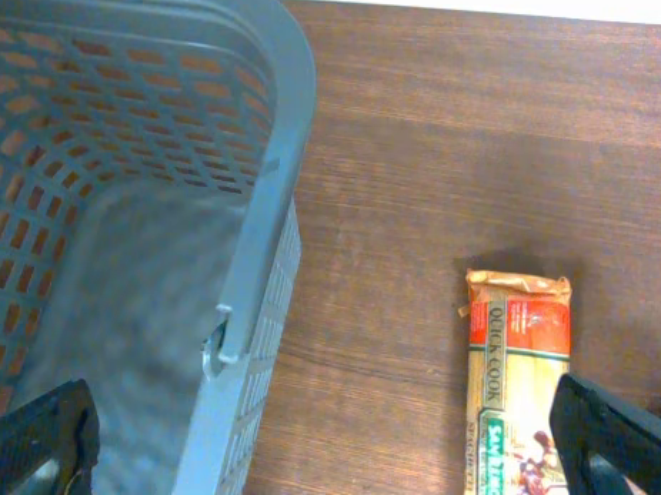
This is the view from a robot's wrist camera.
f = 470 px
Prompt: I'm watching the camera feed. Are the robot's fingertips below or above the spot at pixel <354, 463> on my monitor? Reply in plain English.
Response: In the photo, the robot's fingertips are above the spot at pixel <354, 463>.

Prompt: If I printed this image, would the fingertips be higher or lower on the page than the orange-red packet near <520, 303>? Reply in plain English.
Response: In the image, the fingertips appear lower than the orange-red packet near <520, 303>.

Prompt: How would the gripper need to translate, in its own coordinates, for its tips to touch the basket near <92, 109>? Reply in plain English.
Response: In the end effector's own frame, reaching the basket near <92, 109> takes a move of 0.180 metres to the left, 0.006 metres up and 0.290 metres forward.

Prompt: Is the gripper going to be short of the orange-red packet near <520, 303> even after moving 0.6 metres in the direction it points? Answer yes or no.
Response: No.

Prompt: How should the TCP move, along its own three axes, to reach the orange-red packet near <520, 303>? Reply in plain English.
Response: Measured from the fingertips in the gripper's frame, the orange-red packet near <520, 303> lies 0.172 metres to the right, 0.159 metres down and 0.273 metres forward.

